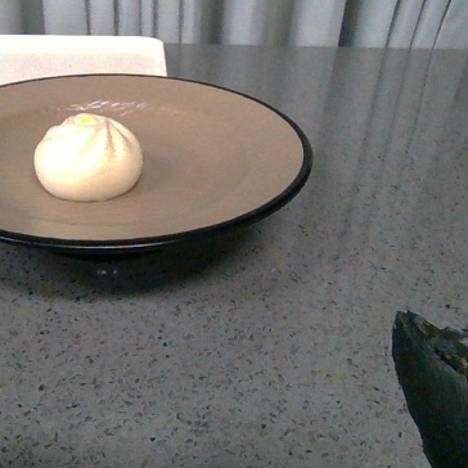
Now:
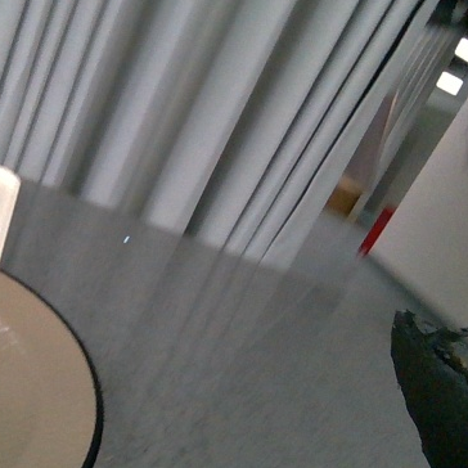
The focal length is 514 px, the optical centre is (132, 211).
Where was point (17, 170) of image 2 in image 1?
[156, 36]
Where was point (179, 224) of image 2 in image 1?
[330, 36]
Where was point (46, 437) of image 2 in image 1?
[260, 165]
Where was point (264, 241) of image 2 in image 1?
[433, 22]
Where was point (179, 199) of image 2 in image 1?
[324, 9]
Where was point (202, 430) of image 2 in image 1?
[409, 171]
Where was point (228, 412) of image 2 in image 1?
[433, 156]
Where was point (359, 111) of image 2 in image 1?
out of view
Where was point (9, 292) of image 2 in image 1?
[188, 89]
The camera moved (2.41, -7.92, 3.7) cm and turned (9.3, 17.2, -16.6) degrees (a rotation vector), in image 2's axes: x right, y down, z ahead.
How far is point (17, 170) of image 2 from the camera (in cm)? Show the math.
Match in image 1: (156, 36)
Lens distortion: small
Without the rotation = (156, 36) rotated by (-9.3, -17.2, 16.6) degrees = (40, 114)
Disparity in y = 114 - 170 = -56 px
Pixels from centre = 114 - 211 = -97 px
Depth = (focal length × move down - pixels from centre × move ahead) / disparity = (514 × (-7.92) - (-97) × 3.7) / (-56) = (-4070.88 - (-358.9)) / (-56) = -3711.98 / (-56) = 66.3 cm
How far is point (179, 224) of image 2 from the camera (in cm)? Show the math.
Match in image 1: (330, 36)
Lens distortion: small
Without the rotation = (330, 36) rotated by (-9.3, -17.2, 16.6) degrees = (190, 169)
Disparity in y = 169 - 224 = -55 px
Pixels from centre = 169 - 211 = -42 px
Depth = (focal length × move down - pixels from centre × move ahead) / disparity = (514 × (-7.92) - (-42) × 3.7) / (-55) = (-4070.88 - (-155.4)) / (-55) = -3915.48 / (-55) = 71.2 cm
